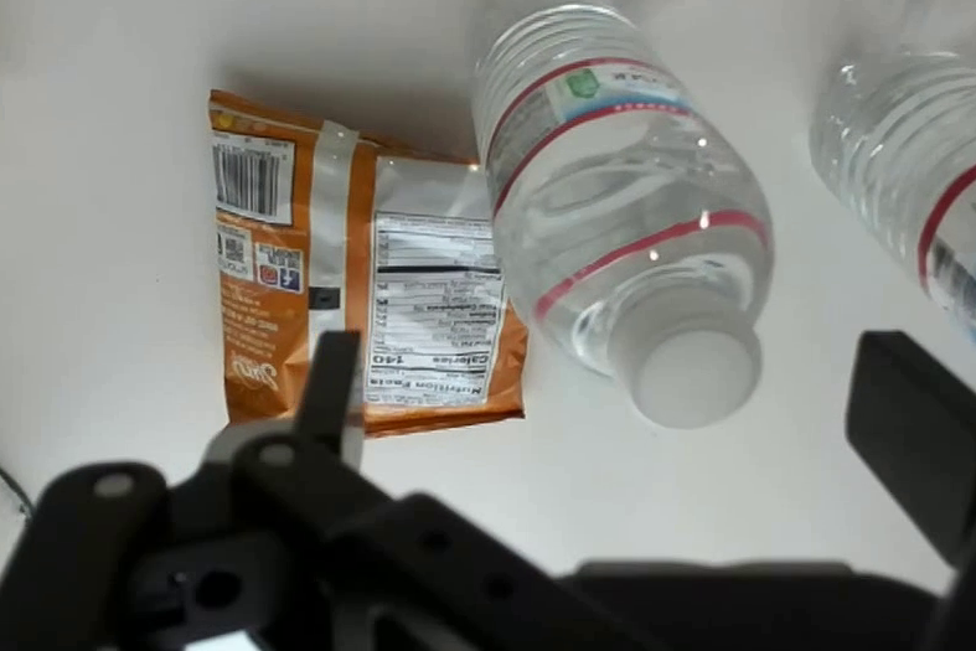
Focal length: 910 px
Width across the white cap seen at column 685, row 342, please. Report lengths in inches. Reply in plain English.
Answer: To grasp the white cap seen at column 685, row 342, the gripper must open about 1.1 inches.
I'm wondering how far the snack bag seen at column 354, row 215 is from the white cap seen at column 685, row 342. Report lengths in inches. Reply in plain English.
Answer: The straight-line distance between the white cap seen at column 685, row 342 and the snack bag seen at column 354, row 215 is 7.3 inches.
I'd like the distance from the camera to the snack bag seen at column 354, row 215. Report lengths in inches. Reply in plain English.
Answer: From the lens, the snack bag seen at column 354, row 215 is about 13.2 inches away.
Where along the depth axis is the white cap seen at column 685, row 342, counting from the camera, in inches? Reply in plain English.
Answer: The camera sees the white cap seen at column 685, row 342 at a depth of 6.7 inches.
